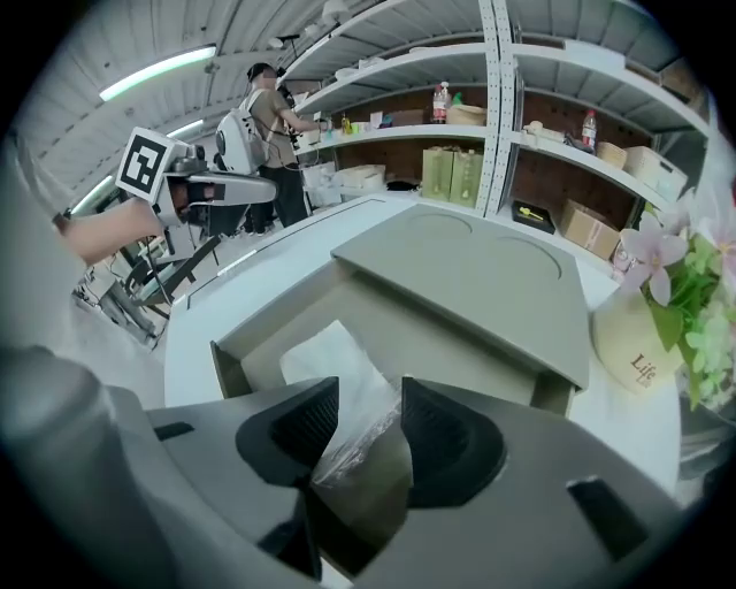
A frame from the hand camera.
Prompt: Could you tell me how far apart the point at 321,333 and the point at 389,375 really are?
[1] 6 inches [2] 13 inches [3] 29 inches [4] 3 inches
Response: 4

Prompt: Tell me: the point at 385,454 or the package at 335,361, which is nearer the camera?
[1] the point at 385,454 [2] the package at 335,361
Response: 1

Prompt: Depth ordering question: the point at 426,255 in front of the point at 493,389 relative to the camera?
[1] No [2] Yes
Response: 1

Prompt: depth of the point at 321,333
[1] 6 inches [2] 4 inches
Response: 1

Prompt: The point at 268,345 — depth?
[1] 2 inches [2] 1 inch [3] 6 inches [4] 3 inches
Response: 3

